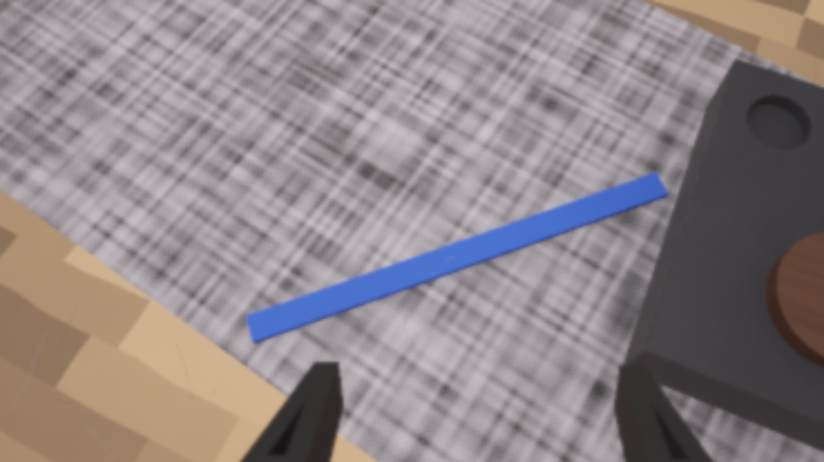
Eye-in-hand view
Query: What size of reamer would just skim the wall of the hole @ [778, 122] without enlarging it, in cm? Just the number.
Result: 2.4
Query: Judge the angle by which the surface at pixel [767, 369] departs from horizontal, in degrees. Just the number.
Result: 0
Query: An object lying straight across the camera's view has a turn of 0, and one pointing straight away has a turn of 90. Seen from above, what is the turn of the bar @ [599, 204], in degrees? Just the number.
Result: 18
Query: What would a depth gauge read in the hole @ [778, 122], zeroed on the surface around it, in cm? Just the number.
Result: 0.7
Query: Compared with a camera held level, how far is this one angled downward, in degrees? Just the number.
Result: 68
